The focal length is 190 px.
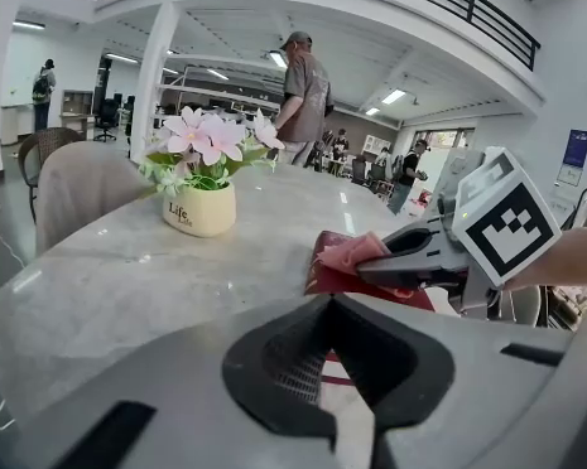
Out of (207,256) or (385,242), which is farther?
(207,256)

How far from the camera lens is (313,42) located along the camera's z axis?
2.300 metres

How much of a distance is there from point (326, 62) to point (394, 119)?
8.338 feet

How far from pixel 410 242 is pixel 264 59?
5222 millimetres

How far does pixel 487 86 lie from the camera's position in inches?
46.25

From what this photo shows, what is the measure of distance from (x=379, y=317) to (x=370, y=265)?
0.423 feet

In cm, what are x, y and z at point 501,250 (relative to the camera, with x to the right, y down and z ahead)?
(13.9, 1.8, 8.6)

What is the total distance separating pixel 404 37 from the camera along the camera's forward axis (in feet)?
3.819

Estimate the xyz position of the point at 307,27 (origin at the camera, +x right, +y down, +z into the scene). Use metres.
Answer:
(0.069, -3.165, 1.899)

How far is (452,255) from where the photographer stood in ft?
0.404

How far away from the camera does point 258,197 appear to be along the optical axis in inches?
20.15

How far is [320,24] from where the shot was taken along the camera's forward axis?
1.760 metres

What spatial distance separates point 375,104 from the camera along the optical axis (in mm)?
3727

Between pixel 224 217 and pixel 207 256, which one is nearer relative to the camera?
pixel 207 256

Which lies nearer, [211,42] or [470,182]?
[470,182]

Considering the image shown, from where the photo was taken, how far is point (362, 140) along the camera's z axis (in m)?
4.123

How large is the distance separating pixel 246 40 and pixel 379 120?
11.818 feet

